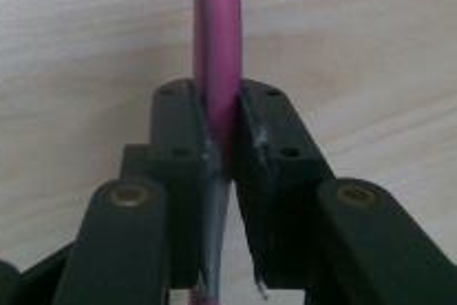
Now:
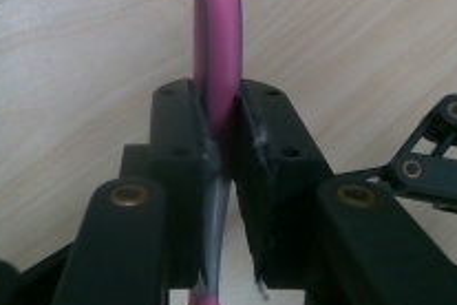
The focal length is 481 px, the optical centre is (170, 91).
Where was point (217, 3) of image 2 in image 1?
moved
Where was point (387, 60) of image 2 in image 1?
out of view
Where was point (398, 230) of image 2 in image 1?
on the gripper
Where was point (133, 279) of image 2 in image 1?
on the gripper
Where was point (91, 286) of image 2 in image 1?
on the gripper
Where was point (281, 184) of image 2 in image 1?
on the gripper
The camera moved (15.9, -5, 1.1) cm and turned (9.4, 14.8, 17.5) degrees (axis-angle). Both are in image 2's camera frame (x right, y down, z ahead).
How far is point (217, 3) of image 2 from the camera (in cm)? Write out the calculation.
Same point in image 1: it moved, so can't triangulate
Depth ~ 9.4 cm
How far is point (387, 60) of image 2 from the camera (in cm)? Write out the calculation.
Same point in image 1: out of view, so can't triangulate
Depth ~ 28.2 cm
